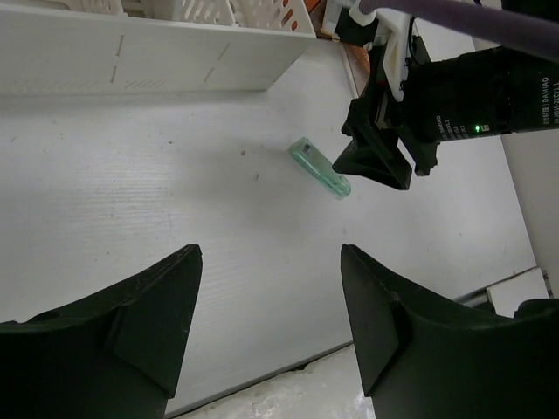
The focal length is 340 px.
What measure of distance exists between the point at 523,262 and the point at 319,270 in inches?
18.10

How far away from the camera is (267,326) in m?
0.312

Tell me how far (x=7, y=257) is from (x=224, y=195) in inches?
6.52

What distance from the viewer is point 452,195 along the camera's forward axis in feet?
1.704

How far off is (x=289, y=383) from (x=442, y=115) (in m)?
0.255

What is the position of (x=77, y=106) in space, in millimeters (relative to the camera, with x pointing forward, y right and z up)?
(264, -160, 85)

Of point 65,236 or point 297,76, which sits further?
point 297,76

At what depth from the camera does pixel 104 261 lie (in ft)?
0.828

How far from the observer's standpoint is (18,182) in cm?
23.4

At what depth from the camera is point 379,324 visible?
9.1 centimetres

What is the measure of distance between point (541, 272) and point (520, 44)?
2.217ft

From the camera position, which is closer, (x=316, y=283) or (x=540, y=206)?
(x=316, y=283)

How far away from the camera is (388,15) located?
186 millimetres

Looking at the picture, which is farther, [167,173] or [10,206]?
[167,173]

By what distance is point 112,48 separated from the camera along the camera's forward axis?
8.85 inches

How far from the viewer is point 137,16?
0.301 meters

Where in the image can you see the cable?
[454, 11]

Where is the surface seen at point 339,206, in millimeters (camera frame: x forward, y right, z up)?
(390, 65, 9)
